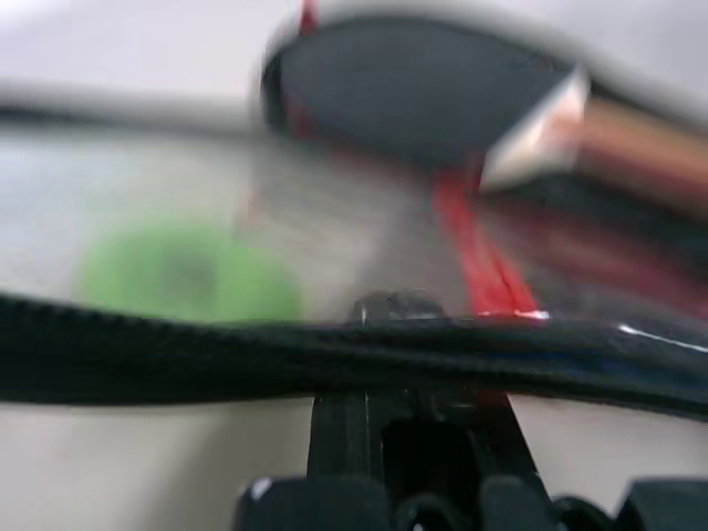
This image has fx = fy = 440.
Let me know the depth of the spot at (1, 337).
0.075 m
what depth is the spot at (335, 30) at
0.248 m
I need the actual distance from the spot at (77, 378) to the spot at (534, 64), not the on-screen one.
0.251 m
